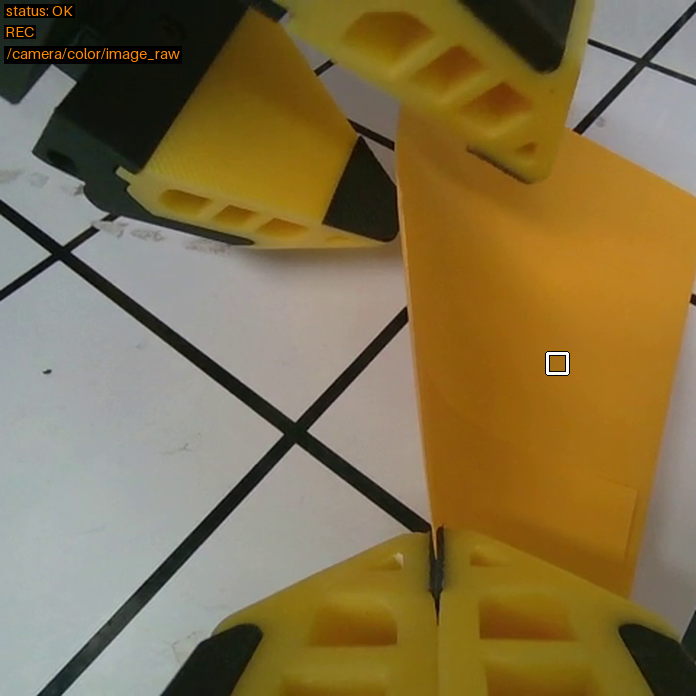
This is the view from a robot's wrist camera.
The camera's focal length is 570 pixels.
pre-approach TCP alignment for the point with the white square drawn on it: 2.9 cm to the right, 0.9 cm up.
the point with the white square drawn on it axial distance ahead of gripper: 5.4 cm.
